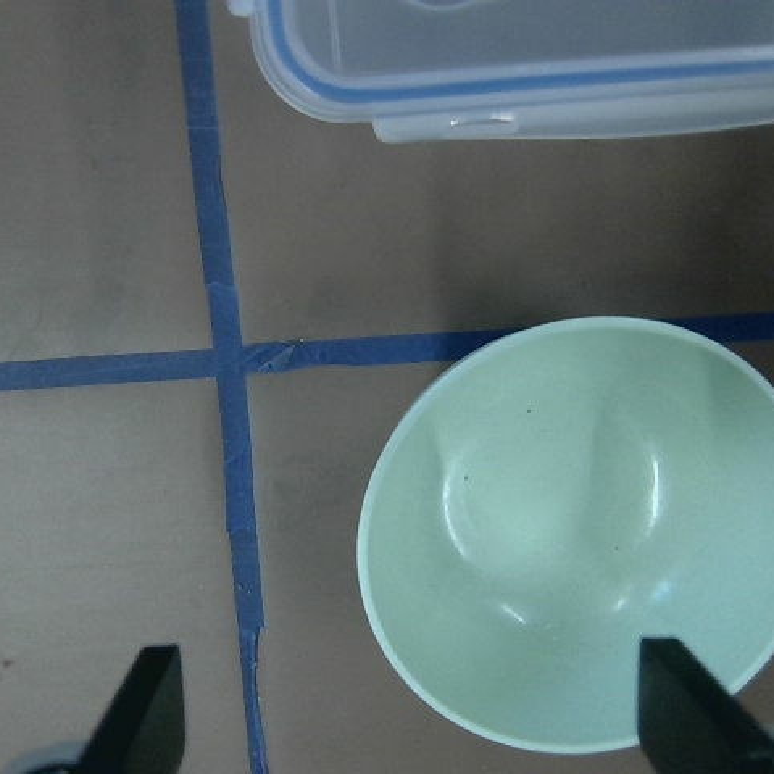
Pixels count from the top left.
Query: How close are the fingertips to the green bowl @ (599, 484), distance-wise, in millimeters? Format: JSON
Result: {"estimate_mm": 129}
